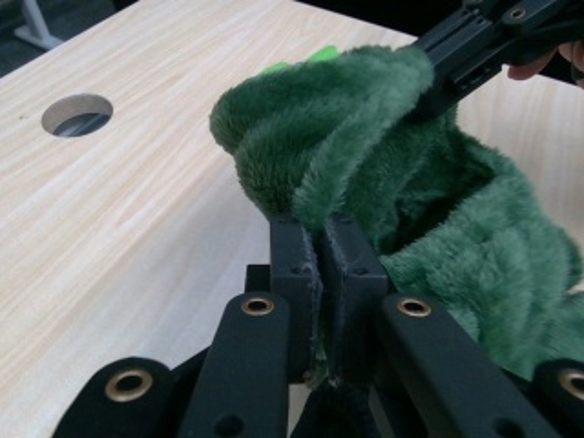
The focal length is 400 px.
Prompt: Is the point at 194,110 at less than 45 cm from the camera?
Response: Yep

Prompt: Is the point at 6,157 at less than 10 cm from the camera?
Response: Nope

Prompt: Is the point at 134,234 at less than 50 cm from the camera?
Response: Yep

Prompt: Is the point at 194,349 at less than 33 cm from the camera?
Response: Yep

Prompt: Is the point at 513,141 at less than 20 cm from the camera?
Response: Nope

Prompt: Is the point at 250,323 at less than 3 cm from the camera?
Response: Nope

